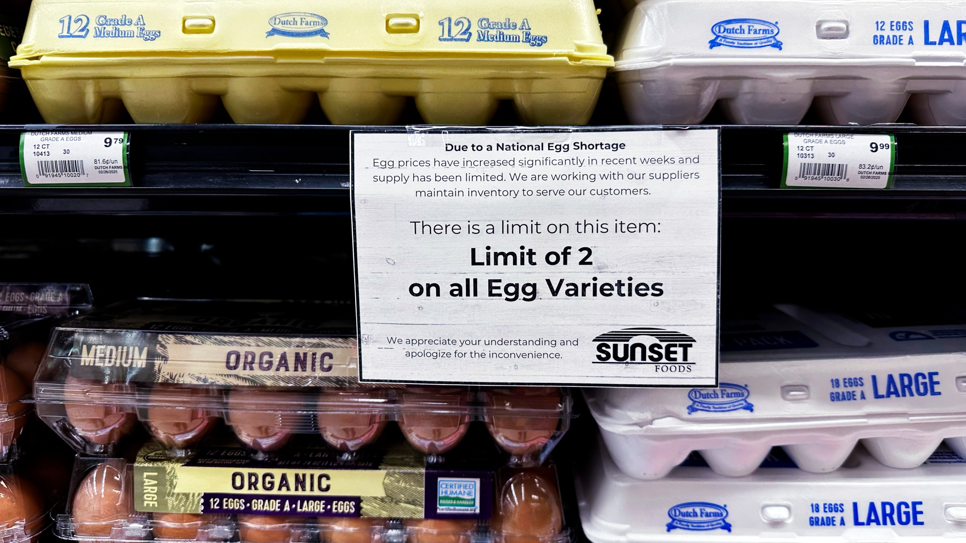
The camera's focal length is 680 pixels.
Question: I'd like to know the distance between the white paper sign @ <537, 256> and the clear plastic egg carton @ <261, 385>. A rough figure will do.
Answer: Roughly 7 inches.

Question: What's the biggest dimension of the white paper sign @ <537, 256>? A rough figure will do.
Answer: I'd put the white paper sign @ <537, 256> at 7 inches.

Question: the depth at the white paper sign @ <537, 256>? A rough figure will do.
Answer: Around 13 inches.

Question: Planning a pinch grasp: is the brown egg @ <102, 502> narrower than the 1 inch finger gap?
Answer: No

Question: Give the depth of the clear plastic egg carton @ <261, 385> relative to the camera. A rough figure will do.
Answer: Roughly 16 inches.

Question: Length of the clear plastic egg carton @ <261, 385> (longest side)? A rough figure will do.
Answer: About 12 inches.

